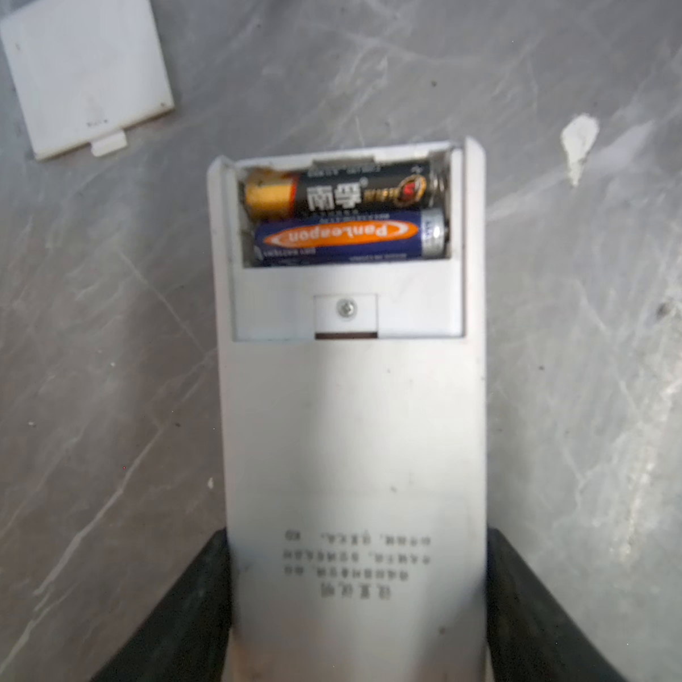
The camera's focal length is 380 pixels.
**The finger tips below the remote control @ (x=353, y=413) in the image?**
Yes.

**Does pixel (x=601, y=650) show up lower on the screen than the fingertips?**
Yes.

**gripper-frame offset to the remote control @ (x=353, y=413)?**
0.000 m to the left; 0.037 m up; 0.005 m forward.

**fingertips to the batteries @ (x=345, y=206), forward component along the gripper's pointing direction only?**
0.027 m.

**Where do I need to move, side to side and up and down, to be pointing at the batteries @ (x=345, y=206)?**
0.002 m to the left; 0.073 m up.

